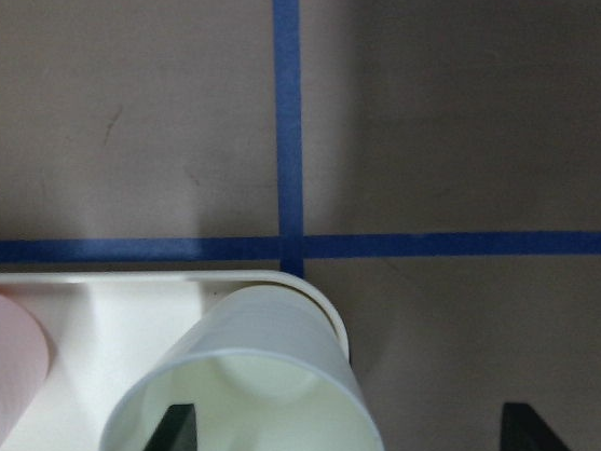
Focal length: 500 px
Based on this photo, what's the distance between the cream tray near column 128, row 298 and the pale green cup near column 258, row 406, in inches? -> I'd say 2.9in.
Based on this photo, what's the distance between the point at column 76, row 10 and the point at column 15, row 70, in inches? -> I'd say 1.3in.
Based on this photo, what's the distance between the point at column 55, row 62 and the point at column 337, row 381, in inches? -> I'd say 6.2in.
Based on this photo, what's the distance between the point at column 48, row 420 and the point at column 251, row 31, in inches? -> I'd say 7.4in.
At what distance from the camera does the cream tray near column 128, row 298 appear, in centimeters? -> Maybe 21.0cm.
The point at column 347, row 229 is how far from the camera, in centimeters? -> I'd say 20.5cm.
